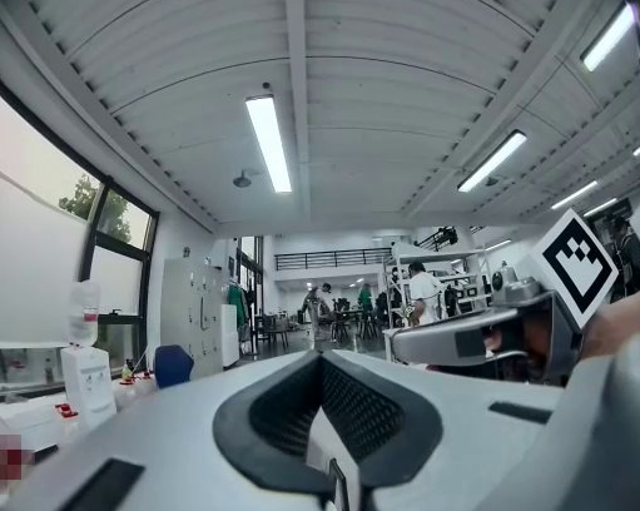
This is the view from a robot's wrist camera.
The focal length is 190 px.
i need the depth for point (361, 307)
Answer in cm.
376.9 centimeters.
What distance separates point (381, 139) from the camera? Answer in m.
2.055 meters.
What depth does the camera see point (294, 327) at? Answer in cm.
380.4 centimeters.
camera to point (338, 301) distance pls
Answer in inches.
151.7 inches.
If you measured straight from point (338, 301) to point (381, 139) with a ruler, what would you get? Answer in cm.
299.0 centimeters.
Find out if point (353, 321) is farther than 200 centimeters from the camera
Yes.
